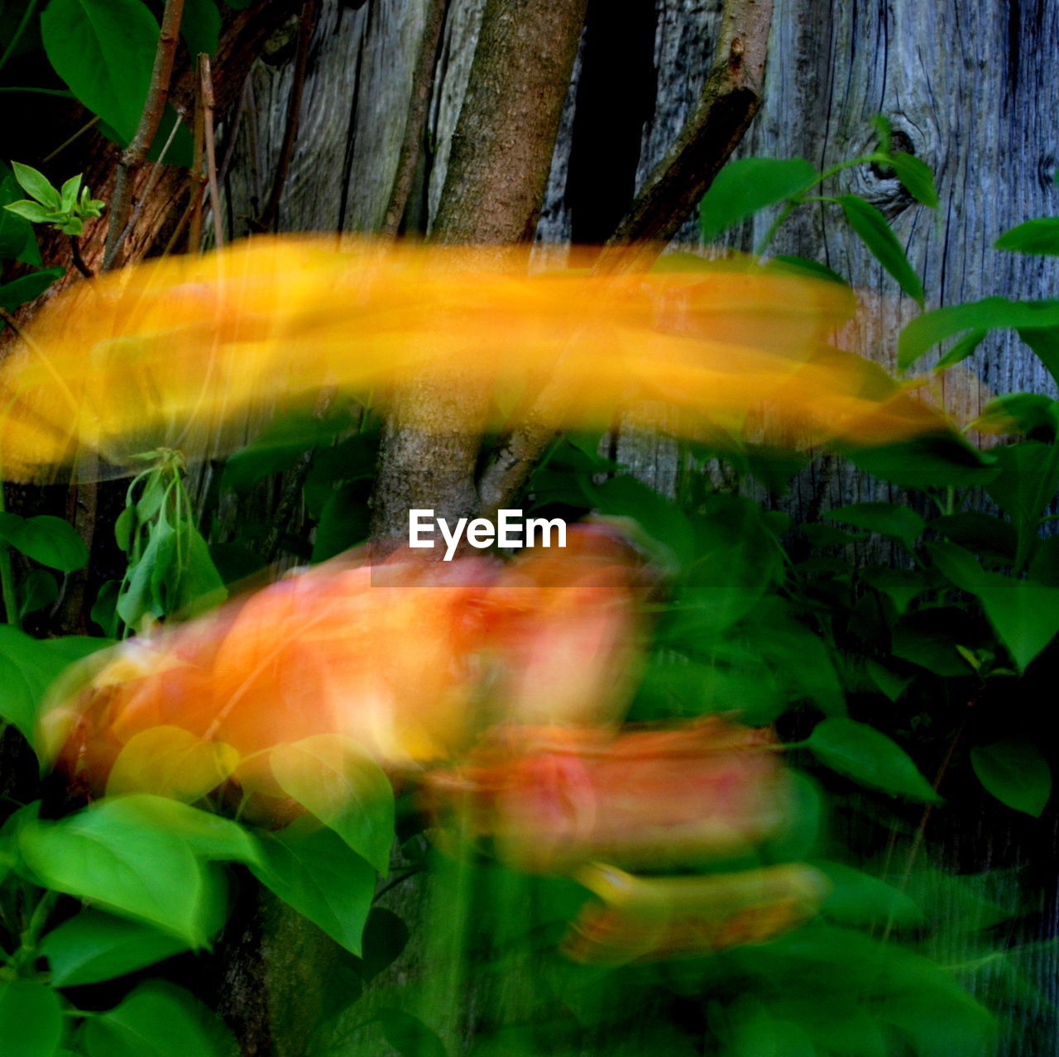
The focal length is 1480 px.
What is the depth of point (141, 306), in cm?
71.1
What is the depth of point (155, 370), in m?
0.674
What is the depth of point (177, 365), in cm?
67.6
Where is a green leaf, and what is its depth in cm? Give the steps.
Location: (121, 868)
Edge pixels: (26, 825), (205, 908)
Size in pixels = sqrt((205 - 26)**2 + (908 - 825)**2) = 197 px
Real size ~ 6.8 cm
Distance from the camera = focal length * real size / size in pixels = 1480 * 6.8 / 197 = 51.1 cm
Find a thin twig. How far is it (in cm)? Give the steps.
Location: (922, 820)
Edge pixels: (882, 940), (971, 701)
Size in pixels = sqrt((971 - 882)**2 + (940 - 701)**2) = 255 px
Real size ~ 12.4 cm
Distance from the camera = focal length * real size / size in pixels = 1480 * 12.4 / 255 = 72.0 cm
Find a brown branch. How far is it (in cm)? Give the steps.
Location: (210, 148)
Edge pixels: (203, 55), (218, 248)
Size in pixels = sqrt((218 - 203)**2 + (248 - 55)**2) = 194 px
Real size ~ 8.8 cm
Distance from the camera = focal length * real size / size in pixels = 1480 * 8.8 / 194 = 67.1 cm
